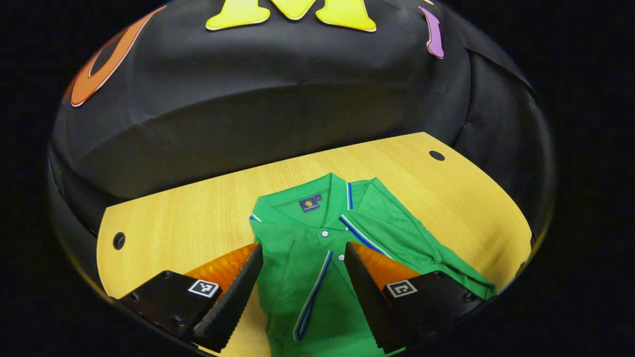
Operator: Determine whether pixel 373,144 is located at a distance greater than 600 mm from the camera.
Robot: No
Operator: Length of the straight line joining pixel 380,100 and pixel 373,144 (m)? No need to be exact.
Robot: 0.13
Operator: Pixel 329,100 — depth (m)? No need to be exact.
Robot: 0.30
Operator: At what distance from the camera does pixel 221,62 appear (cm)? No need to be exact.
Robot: 17
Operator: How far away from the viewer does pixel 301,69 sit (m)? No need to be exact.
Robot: 0.23
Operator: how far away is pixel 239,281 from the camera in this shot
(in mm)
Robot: 78
